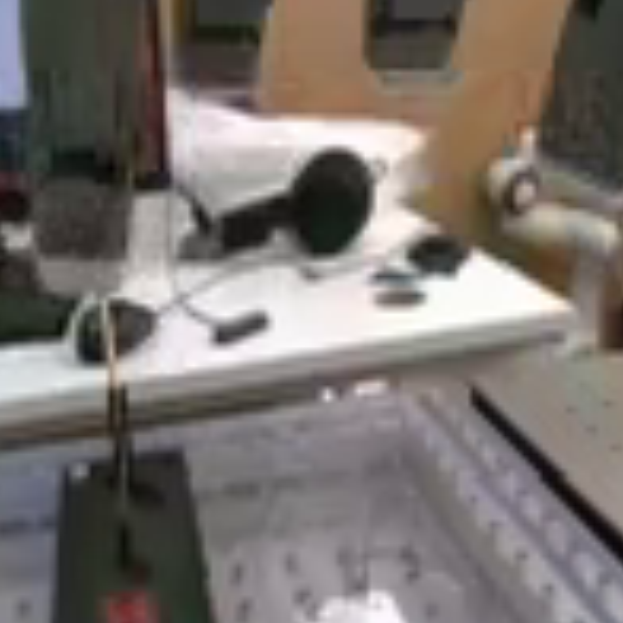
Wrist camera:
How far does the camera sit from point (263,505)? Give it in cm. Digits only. 44.2
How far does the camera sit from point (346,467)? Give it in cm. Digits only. 47.4
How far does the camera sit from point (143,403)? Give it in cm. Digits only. 81.6
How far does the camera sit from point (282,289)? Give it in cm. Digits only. 103.3
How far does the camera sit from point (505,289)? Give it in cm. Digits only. 97.4
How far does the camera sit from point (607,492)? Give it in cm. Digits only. 43.8
